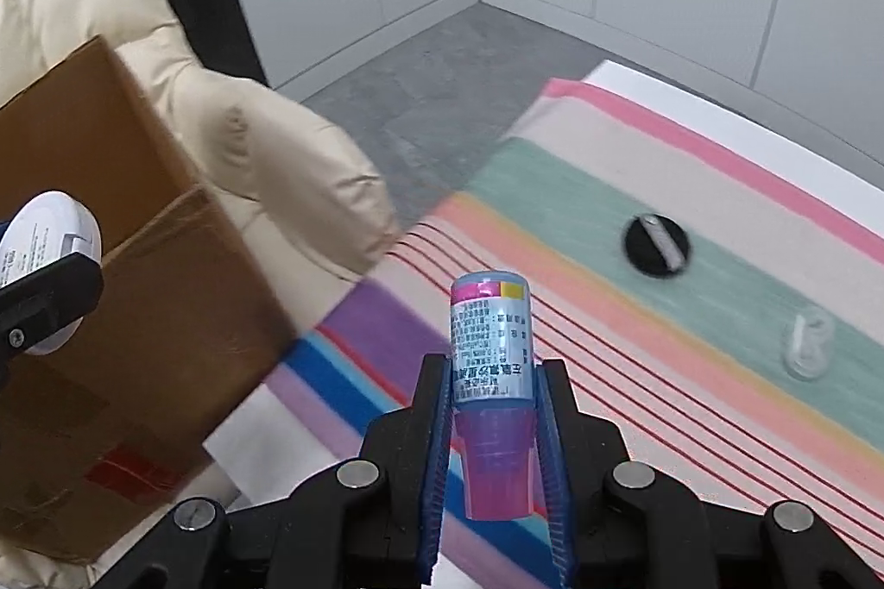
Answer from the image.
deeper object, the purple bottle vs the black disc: the black disc
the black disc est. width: 2.1 inches
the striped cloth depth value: 13.8 inches
